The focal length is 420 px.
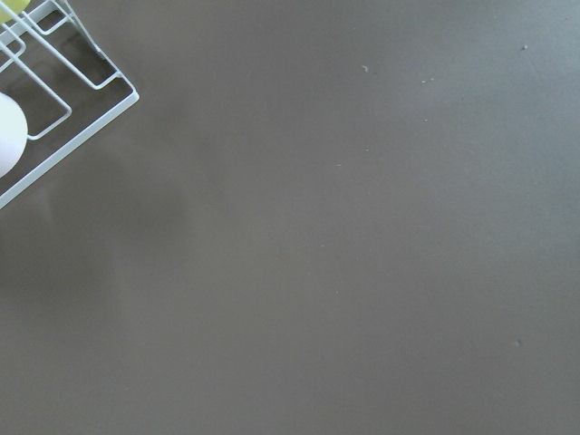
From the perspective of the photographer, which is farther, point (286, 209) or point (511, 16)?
point (511, 16)

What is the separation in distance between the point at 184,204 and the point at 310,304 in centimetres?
14.7

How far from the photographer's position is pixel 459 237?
40.3cm

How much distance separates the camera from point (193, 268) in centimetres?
37.9

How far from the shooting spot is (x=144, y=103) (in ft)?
1.319

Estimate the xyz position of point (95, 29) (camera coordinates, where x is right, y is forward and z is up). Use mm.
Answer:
(-191, 412, 187)

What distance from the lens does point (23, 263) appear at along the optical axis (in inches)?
14.49

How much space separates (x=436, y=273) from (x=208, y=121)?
259mm

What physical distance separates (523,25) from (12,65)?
1.708 feet

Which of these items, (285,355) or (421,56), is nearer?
(285,355)

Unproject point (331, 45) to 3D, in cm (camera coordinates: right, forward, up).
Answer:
(4.1, 42.9, 17.7)

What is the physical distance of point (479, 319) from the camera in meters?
0.391

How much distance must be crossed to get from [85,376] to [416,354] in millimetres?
288

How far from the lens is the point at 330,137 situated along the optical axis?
1.349ft

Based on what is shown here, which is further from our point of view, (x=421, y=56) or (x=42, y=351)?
(x=421, y=56)

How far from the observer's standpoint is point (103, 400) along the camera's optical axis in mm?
354

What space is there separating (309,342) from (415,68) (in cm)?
29.2

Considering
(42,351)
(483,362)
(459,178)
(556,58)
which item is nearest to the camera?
(42,351)

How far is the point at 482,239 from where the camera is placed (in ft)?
1.328

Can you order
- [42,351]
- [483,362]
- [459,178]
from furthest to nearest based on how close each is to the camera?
1. [459,178]
2. [483,362]
3. [42,351]

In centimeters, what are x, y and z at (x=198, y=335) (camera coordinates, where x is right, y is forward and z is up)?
(-8.0, 36.9, -10.1)

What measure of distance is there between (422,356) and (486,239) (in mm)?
127

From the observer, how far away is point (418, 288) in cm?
39.1
